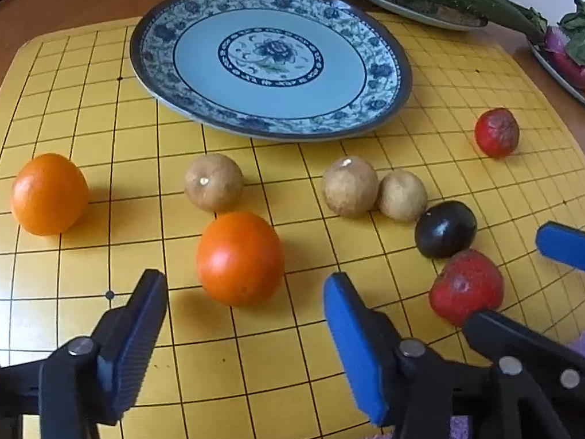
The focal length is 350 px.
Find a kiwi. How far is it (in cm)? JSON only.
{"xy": [214, 180], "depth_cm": 13.5}
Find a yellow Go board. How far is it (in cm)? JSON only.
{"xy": [240, 384], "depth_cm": 11.2}
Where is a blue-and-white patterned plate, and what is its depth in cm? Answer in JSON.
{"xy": [275, 61], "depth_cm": 20.7}
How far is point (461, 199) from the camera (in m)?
0.163
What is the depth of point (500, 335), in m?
0.085
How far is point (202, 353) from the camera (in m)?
0.118
